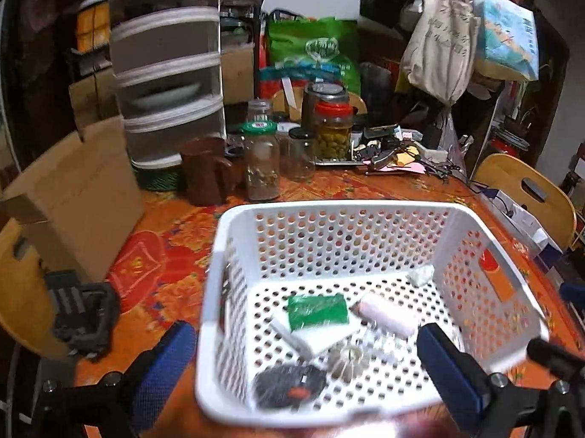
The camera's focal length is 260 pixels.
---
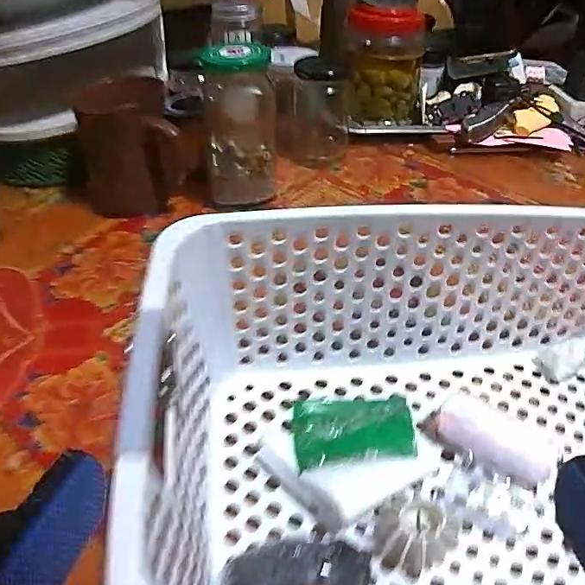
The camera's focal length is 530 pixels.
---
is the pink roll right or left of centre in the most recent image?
Right
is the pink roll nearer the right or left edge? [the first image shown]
Right
